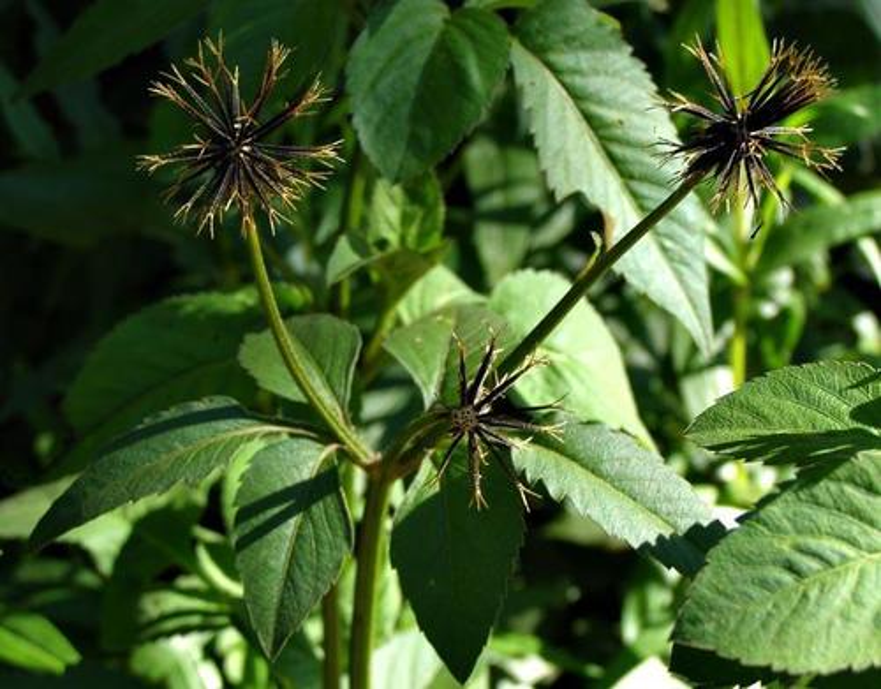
The camera's distance to the dried seed pod at (236, 143) comes out to 23.9 cm.
The camera sees the green leaf at (157, 460) at a depth of 26.7 cm.
In the depth comparison of the point at (681, 300) and the point at (864, 545), the closer one is the point at (864, 545).
The dried seed pod at (236, 143) and the green leaf at (157, 460) are 4.8 cm apart.
The point at (571, 441) sits 26.9 cm from the camera.
The estimated depth of the point at (725, 444) from the camera is 25.5 cm.
